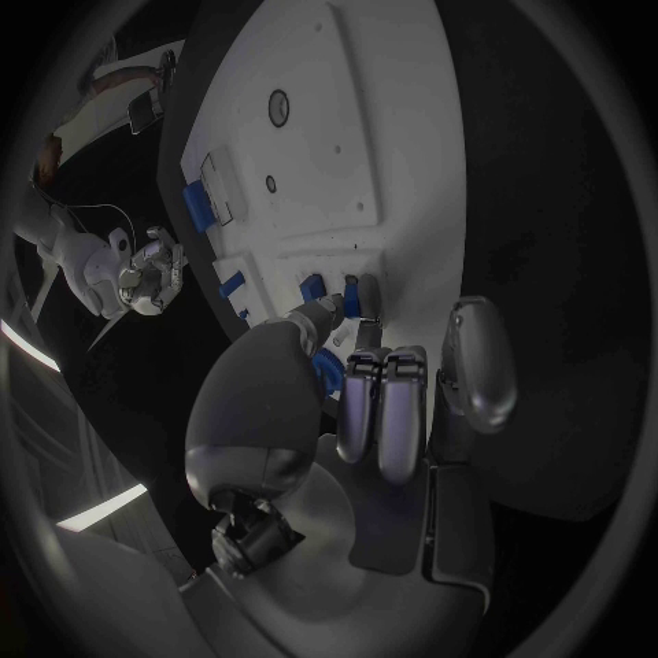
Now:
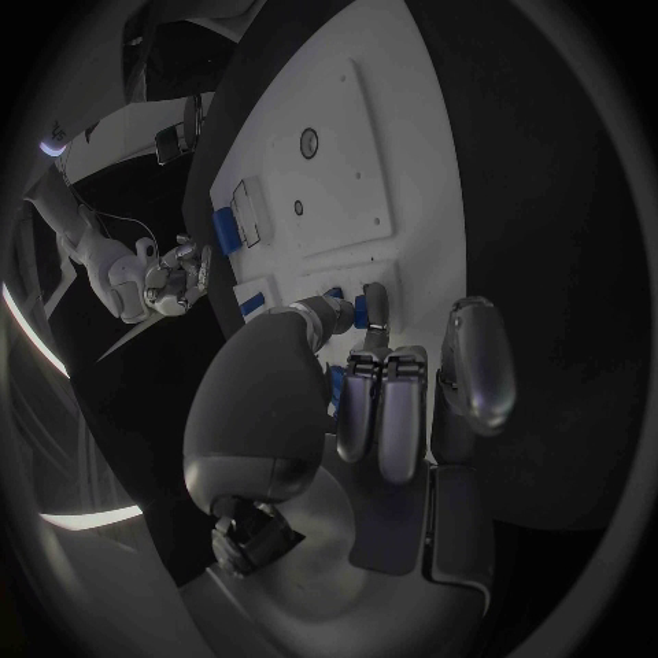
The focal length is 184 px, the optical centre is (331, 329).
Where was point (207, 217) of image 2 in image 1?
[180, 190]
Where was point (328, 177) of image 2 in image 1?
[302, 150]
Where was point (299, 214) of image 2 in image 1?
[272, 191]
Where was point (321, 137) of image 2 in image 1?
[292, 101]
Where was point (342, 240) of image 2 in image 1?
[320, 224]
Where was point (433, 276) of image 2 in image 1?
[425, 273]
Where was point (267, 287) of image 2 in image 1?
[246, 266]
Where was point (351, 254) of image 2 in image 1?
[332, 238]
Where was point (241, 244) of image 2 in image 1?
[215, 221]
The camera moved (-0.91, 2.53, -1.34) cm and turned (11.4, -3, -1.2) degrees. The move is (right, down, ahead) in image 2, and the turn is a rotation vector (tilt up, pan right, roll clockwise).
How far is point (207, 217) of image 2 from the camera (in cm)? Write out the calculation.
Match in image 1: (180, 190)
Lens distortion: too large to triangulate
Depth ≈ 34.6 cm
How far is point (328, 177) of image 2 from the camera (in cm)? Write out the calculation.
Match in image 1: (302, 150)
Lens distortion: too large to triangulate
Depth ≈ 13.0 cm
